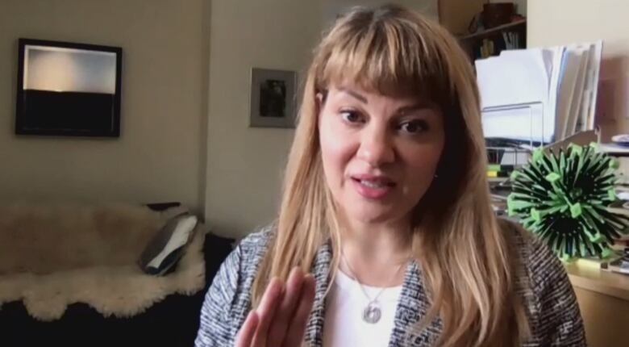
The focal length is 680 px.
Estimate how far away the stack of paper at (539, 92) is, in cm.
144.6
